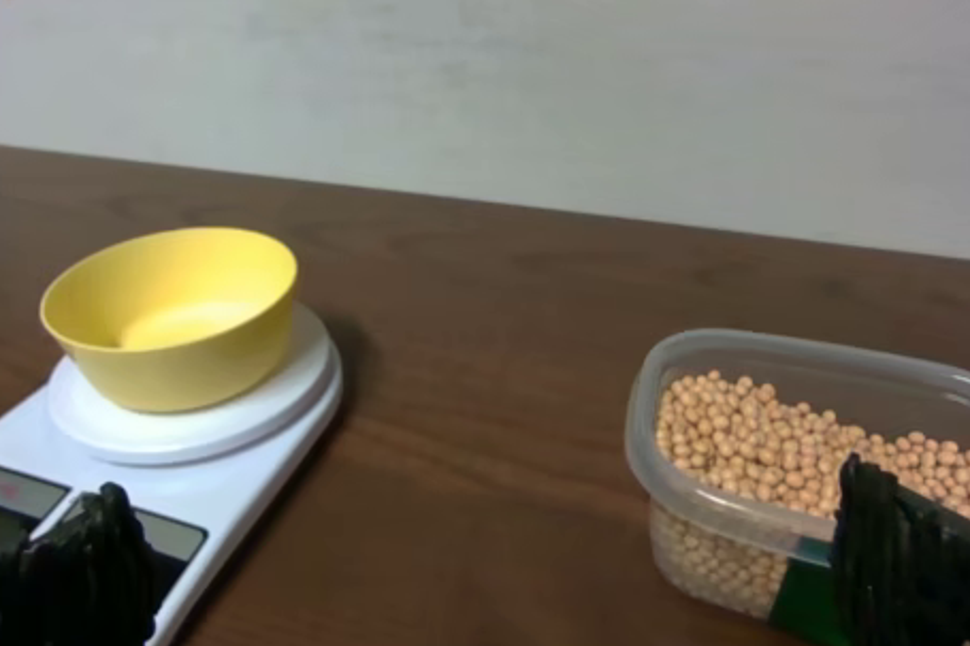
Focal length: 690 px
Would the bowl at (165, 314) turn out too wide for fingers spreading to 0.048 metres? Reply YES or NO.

YES

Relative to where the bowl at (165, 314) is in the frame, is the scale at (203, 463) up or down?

down

